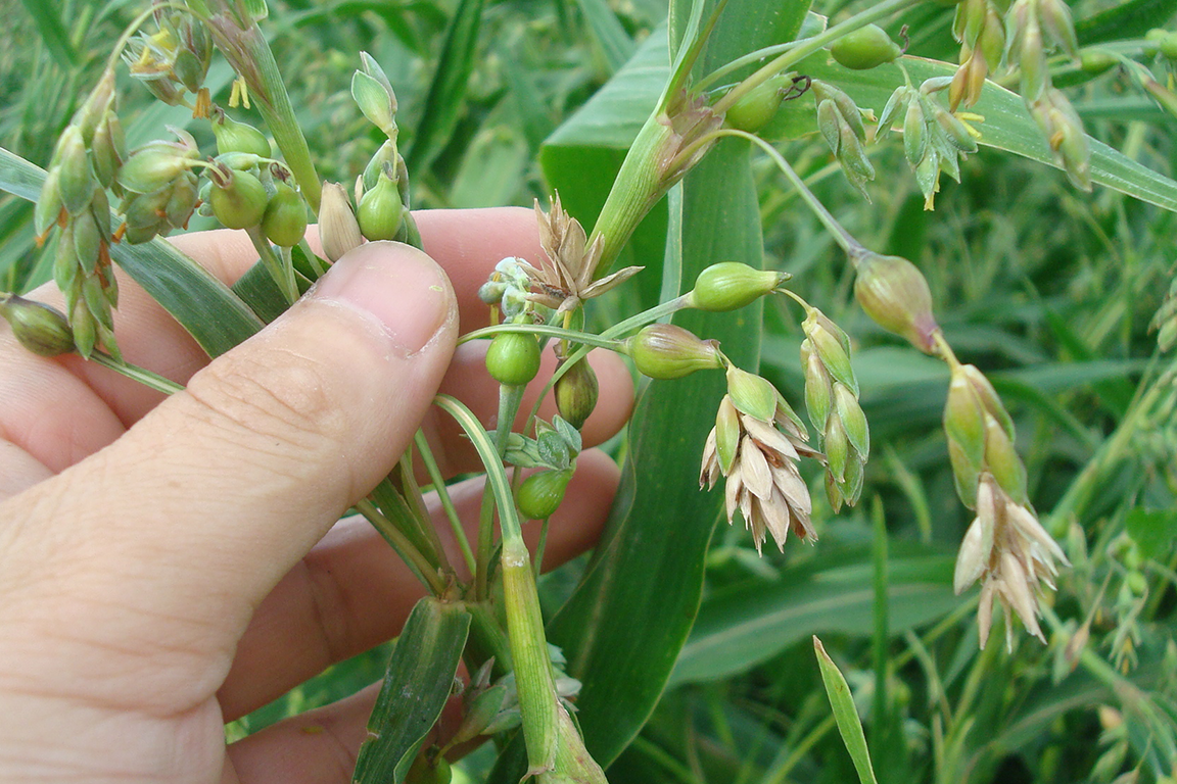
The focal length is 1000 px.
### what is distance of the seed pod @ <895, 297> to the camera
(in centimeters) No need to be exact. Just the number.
12

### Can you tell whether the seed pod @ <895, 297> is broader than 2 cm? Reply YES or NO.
NO.

